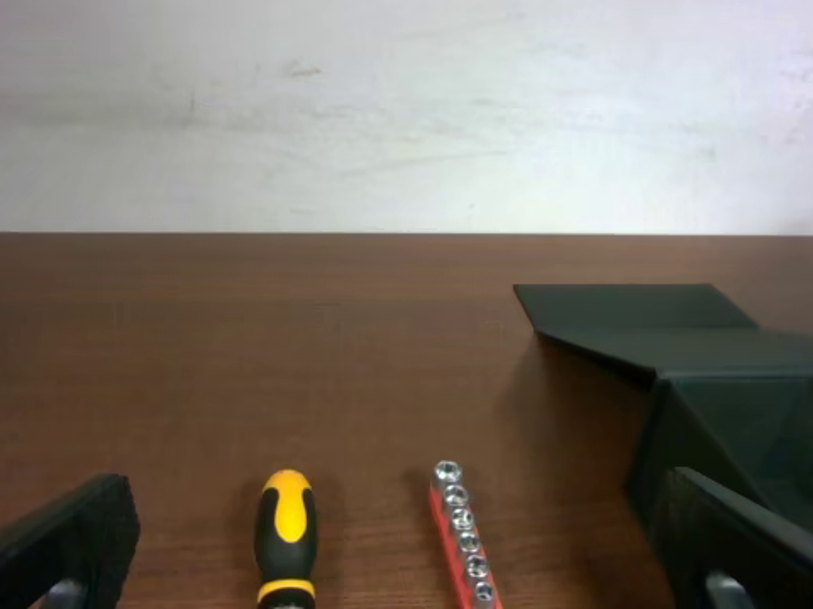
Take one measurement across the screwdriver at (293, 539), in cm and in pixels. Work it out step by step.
True size: about 2.8 cm
Edges: (254, 539), (315, 539)
Apparent size = 315 - 254 = 61 px
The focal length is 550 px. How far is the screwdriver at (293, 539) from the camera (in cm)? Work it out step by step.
Distance = focal length * true size / apparent size = 550 * 2.8 / 61 = 25.2 cm
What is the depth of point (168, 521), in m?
0.286
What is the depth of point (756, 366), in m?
0.289
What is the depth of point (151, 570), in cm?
26.1
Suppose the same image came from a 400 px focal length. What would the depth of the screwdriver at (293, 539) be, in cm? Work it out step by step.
Distance = focal length * true size / apparent size = 400 * 2.8 / 61 = 18.4 cm
